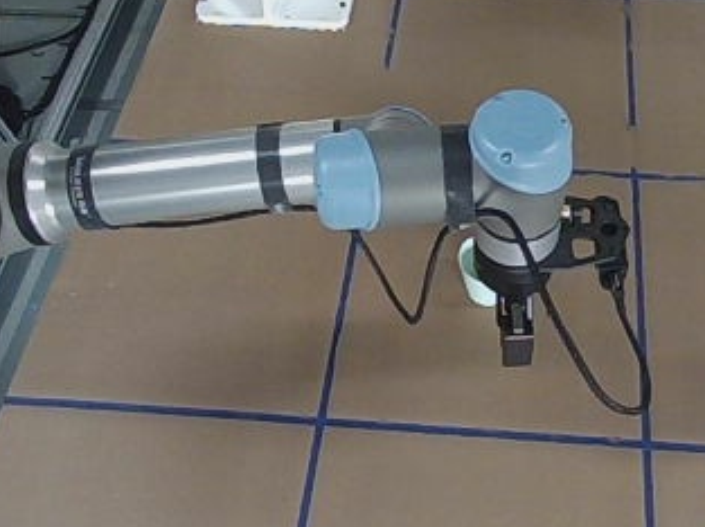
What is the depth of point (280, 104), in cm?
131.3
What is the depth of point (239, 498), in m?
0.971
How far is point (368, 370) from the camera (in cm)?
106.2
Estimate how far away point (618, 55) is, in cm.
138.0
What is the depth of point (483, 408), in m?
1.031
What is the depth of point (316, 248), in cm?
116.3
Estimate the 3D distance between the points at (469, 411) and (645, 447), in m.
0.217
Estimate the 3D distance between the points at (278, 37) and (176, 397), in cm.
63.1
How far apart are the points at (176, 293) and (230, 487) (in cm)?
28.1
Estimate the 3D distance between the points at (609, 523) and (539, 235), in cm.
45.9
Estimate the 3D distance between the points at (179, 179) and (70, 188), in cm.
9.1
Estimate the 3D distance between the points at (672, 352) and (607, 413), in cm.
12.3
